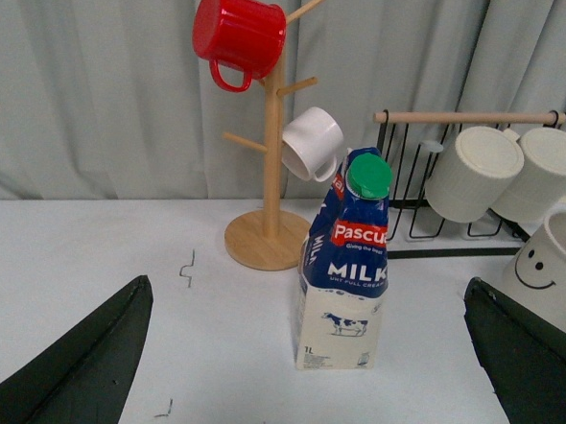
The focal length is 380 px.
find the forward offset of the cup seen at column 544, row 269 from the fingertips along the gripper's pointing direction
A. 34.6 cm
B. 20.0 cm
B
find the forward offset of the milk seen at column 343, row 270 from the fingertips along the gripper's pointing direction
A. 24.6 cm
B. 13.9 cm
B
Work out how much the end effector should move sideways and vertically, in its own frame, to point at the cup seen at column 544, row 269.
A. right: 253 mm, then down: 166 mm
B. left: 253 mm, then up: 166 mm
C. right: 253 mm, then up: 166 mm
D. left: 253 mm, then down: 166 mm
A
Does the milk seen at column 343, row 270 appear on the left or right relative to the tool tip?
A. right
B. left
A
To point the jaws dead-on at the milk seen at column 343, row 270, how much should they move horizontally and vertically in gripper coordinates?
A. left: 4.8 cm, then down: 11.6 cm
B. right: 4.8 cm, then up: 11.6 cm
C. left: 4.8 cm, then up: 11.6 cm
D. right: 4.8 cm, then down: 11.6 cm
D
